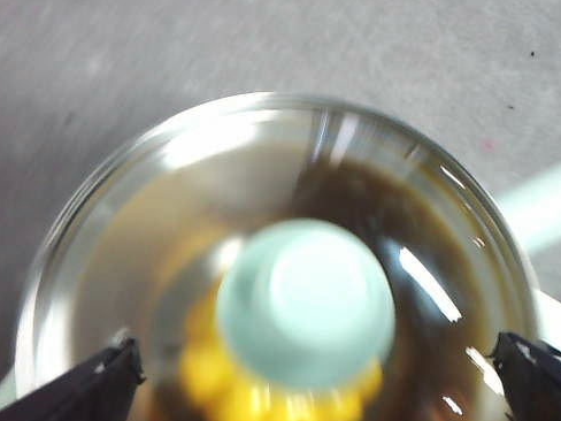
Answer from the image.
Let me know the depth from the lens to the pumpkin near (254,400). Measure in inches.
Approx. 6.1 in
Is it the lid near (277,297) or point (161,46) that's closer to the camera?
The lid near (277,297)
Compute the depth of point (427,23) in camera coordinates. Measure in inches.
Approx. 15.2 in
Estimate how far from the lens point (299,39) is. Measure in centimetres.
Approx. 37.1 cm
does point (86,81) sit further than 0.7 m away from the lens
No
